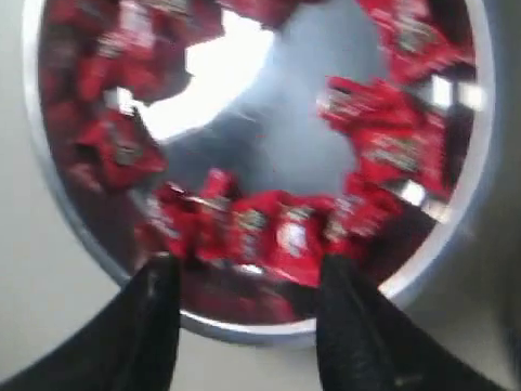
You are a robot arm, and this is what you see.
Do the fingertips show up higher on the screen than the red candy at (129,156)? No.
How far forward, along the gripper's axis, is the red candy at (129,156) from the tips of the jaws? That'd be 0.167 metres.
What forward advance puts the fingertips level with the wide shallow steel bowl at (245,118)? About 0.163 metres.
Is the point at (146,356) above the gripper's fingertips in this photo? No.
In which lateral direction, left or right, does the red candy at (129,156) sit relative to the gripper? The answer is left.
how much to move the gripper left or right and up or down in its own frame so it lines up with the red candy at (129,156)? You'd move 0.065 metres left and 0.032 metres down.
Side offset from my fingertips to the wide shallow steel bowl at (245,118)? My estimate is 0.002 metres left.
